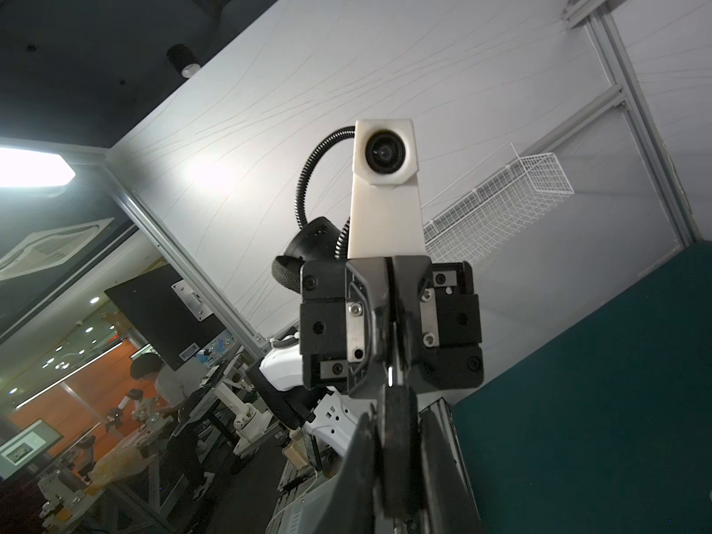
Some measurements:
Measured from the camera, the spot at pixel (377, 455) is 7.6 cm away.
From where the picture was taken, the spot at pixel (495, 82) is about 60.6 cm away.
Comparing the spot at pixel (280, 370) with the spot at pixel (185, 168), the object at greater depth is the spot at pixel (185, 168).
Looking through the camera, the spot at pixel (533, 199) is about 63.4 cm away.
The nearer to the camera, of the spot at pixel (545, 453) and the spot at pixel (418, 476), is the spot at pixel (418, 476).
